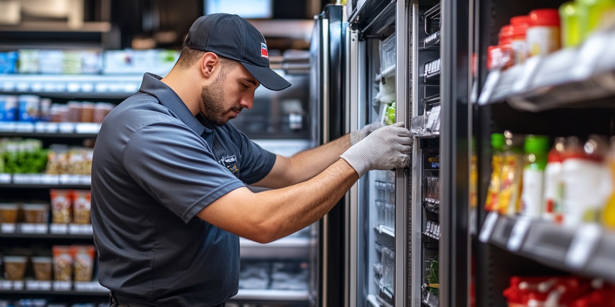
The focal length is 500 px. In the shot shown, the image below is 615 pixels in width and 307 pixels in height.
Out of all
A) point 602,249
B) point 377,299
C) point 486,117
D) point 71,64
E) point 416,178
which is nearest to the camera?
point 602,249

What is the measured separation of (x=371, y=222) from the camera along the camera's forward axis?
251 centimetres

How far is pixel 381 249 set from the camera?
2.35 m

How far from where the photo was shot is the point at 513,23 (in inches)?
41.9

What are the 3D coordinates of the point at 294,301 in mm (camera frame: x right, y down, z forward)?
(-96, 1098, 3684)

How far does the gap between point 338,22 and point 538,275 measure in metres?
1.73

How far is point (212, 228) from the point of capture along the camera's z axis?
1.90 meters

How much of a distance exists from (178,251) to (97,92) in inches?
106

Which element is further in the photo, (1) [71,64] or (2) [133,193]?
(1) [71,64]

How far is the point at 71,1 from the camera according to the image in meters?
4.46

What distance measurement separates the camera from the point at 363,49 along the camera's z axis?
248 cm

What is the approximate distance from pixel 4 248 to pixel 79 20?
81.6 inches

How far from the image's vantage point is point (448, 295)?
49.5 inches

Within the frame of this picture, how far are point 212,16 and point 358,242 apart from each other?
1283mm

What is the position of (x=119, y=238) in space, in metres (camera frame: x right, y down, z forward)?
(-0.69, 0.31, 1.82)

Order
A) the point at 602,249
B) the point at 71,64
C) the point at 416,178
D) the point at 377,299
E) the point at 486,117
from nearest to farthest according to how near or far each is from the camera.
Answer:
the point at 602,249 → the point at 486,117 → the point at 416,178 → the point at 377,299 → the point at 71,64

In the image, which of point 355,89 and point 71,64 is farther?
point 71,64

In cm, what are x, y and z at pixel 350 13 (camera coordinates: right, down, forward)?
(21, -67, 237)

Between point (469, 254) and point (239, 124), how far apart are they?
308 cm

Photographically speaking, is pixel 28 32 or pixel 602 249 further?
pixel 28 32

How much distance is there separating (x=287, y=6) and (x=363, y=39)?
2214 millimetres

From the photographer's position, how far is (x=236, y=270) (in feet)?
6.64

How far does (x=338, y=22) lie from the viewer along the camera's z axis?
2613 mm
